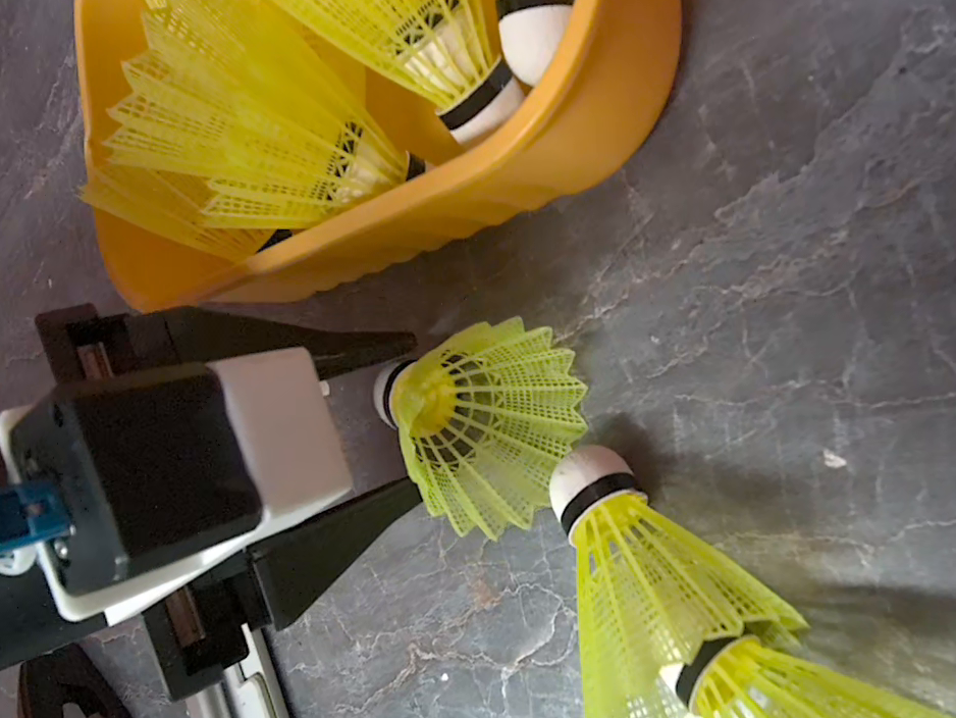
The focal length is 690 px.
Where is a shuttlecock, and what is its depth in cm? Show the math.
Pixel: (483, 403)
Opposite edges: (408, 470), (585, 385)
Apparent size = √((585 − 408)² + (470 − 385)²) = 196 px
Physical size ≈ 6.5 cm
Distance = focal length × physical size ÷ apparent size = 690 × 6.5 ÷ 196 = 22.9 cm
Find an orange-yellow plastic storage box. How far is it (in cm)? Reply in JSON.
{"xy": [585, 118], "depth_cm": 17.3}
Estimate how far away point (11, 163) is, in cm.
48.7
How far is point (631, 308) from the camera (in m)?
0.22
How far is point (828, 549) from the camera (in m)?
0.19
